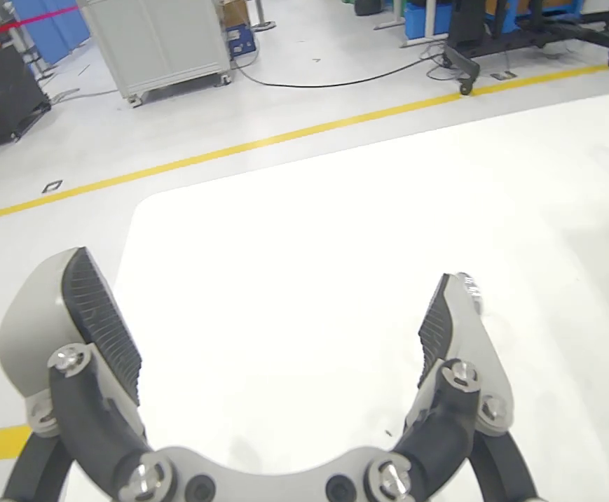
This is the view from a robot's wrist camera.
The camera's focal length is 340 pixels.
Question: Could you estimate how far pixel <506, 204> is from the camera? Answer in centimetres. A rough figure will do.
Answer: 35 centimetres.

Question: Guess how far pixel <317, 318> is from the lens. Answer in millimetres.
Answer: 290 millimetres.

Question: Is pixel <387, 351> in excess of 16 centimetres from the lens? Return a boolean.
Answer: True

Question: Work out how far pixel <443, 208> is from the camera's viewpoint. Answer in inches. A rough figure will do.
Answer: 14 inches.

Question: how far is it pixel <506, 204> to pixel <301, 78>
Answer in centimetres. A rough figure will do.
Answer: 262 centimetres.

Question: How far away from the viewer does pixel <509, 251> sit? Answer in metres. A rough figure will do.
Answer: 0.31 metres.

